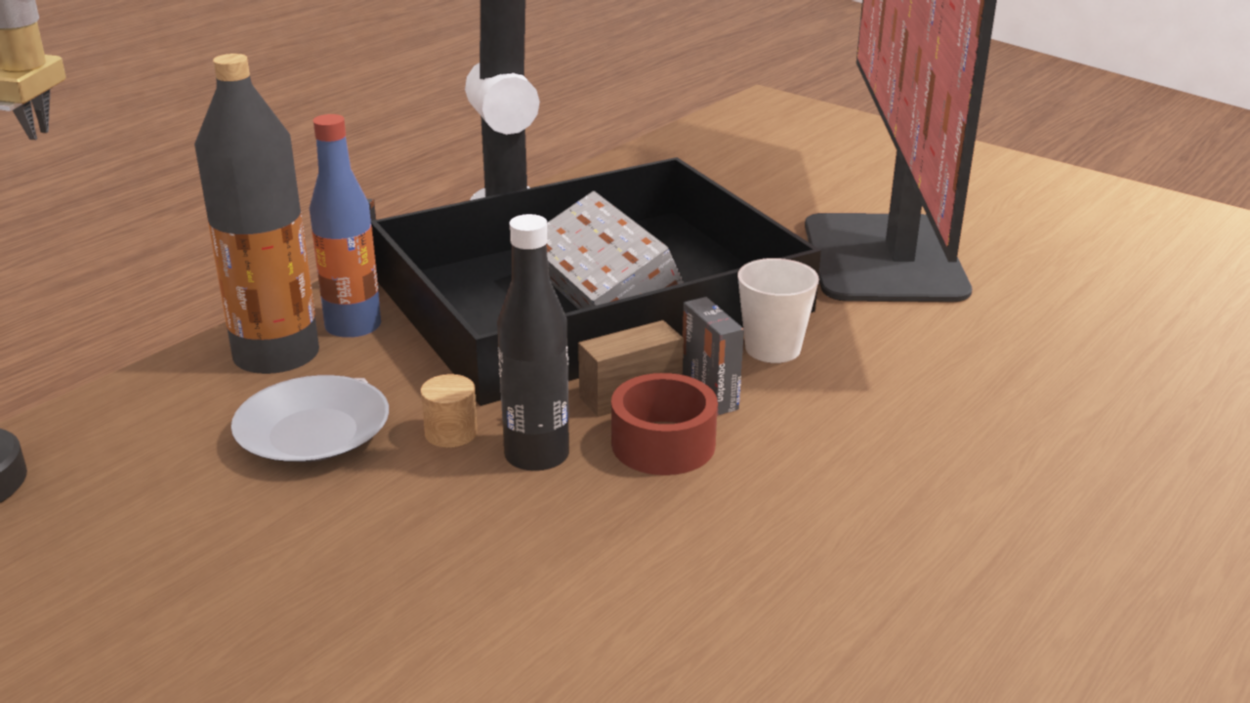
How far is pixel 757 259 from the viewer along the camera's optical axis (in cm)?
146.7

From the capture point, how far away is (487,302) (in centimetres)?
140.7

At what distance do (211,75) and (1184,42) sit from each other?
125.98 inches

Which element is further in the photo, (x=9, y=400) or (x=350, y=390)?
(x=9, y=400)

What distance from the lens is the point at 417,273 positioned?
4.291ft

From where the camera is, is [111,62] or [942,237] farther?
[111,62]

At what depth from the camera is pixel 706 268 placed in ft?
4.85

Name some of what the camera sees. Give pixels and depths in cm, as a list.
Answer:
- cylinder (449,410): 115.0 cm
- box (604,255): 133.9 cm

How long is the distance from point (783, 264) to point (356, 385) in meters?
0.45

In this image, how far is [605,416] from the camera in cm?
121.7

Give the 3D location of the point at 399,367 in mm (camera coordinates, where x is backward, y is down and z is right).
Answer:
(-1292, 16, -229)

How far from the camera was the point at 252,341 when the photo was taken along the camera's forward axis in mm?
1262

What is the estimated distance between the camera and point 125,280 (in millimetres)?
2976

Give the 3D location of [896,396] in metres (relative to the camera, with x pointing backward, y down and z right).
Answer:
(-1.250, 0.045, 0.268)

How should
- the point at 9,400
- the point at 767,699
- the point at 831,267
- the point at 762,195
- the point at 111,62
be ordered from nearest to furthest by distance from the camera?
the point at 767,699 < the point at 831,267 < the point at 762,195 < the point at 9,400 < the point at 111,62

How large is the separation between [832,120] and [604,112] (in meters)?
2.13

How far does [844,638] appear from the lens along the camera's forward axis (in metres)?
0.96

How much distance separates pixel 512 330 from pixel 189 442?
0.34 meters
